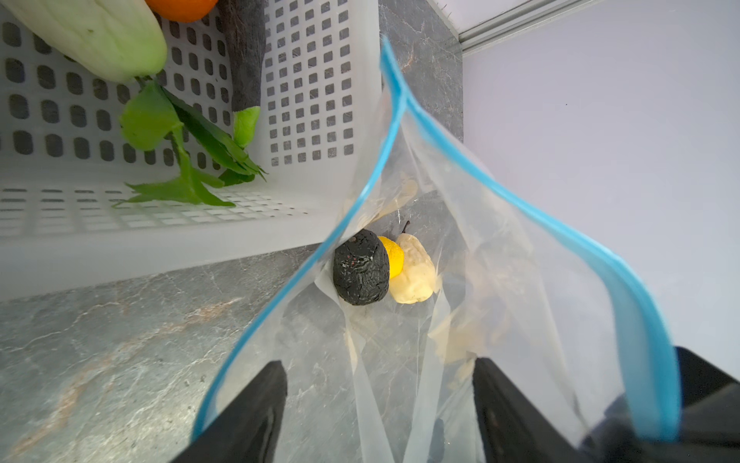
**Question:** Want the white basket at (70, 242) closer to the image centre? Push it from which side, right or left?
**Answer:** left

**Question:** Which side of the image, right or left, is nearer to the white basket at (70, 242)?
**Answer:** left

